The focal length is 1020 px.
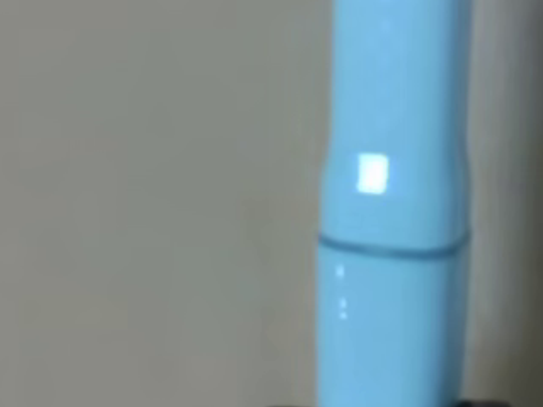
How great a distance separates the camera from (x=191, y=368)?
168 mm

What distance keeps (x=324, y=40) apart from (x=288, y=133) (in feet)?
0.05

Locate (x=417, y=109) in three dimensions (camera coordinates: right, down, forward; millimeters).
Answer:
(14, -9, 99)

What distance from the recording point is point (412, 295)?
0.10 meters

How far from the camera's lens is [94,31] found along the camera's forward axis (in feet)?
0.50

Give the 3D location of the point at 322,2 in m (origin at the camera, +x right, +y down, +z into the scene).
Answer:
(0.007, -0.029, 0.146)

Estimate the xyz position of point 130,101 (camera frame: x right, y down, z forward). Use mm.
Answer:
(-21, -15, 155)

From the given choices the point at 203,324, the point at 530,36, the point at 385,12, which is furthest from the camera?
the point at 203,324

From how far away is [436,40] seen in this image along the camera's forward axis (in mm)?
98

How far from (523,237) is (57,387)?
8.0 cm

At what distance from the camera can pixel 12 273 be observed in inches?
6.56

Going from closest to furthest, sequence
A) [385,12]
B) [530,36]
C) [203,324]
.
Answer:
[385,12], [530,36], [203,324]

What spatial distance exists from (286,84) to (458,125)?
2.08 inches

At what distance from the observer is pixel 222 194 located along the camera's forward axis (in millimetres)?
158

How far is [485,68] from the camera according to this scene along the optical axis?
0.479 feet

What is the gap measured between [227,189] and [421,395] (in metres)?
0.06

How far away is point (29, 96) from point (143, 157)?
19 millimetres

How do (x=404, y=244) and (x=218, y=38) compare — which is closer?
(x=404, y=244)

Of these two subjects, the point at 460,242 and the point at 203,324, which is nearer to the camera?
the point at 460,242

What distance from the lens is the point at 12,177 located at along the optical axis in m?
0.16

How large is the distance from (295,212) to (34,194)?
4.0cm

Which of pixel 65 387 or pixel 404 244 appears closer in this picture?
pixel 404 244

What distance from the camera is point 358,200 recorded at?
0.335 feet
